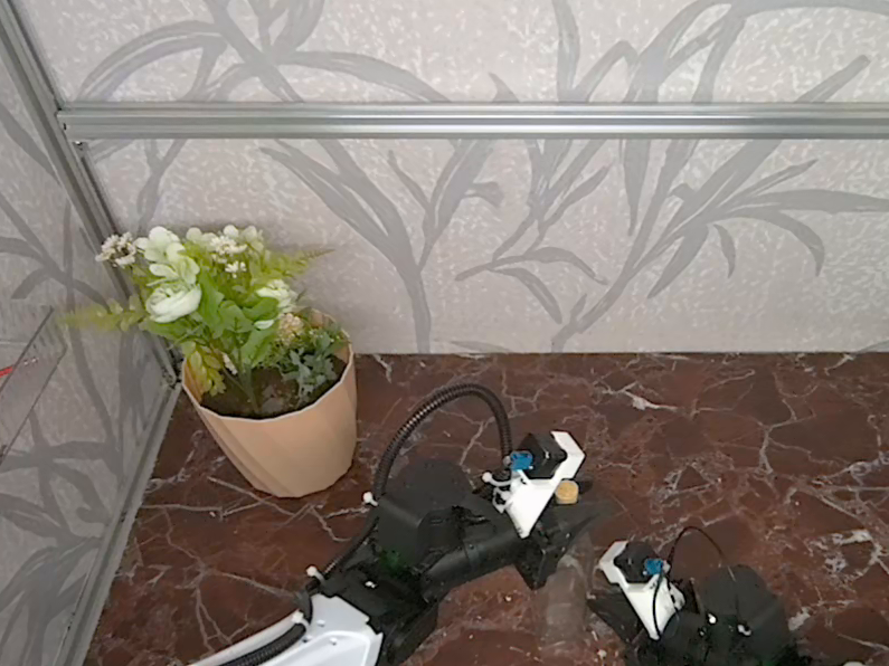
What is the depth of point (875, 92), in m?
0.964
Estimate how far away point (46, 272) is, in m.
0.982
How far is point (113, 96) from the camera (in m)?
0.953
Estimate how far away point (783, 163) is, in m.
1.036
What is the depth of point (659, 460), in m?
1.122
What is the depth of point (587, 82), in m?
0.954
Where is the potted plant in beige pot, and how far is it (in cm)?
(272, 384), 103.7 cm
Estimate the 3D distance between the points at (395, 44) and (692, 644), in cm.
71.2
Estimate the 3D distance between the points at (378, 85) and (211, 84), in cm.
19.2
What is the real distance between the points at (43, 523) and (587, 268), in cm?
76.2
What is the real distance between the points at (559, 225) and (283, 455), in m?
0.469
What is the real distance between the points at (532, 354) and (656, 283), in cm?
21.2
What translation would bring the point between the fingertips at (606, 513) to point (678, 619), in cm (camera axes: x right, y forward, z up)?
6.8, 0.3, -10.1
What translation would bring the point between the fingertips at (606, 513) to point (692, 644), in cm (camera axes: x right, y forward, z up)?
7.8, -1.9, -11.9
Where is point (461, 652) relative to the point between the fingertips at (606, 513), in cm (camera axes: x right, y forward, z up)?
-15.0, 16.3, -17.5
